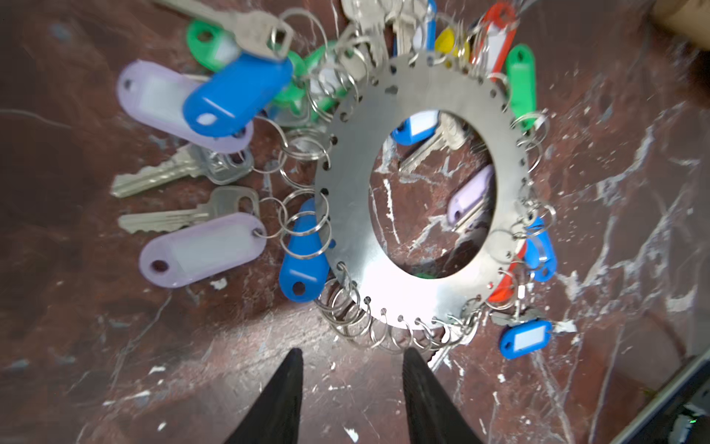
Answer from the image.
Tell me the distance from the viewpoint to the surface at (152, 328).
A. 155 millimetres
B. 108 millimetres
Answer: B
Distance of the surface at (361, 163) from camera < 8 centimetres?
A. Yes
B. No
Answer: B
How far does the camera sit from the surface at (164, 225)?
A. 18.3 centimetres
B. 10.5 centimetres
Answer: B
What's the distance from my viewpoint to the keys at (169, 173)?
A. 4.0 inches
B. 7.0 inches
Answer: A
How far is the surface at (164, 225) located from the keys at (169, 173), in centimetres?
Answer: 2.1 centimetres
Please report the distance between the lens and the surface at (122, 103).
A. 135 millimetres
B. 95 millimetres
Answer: B
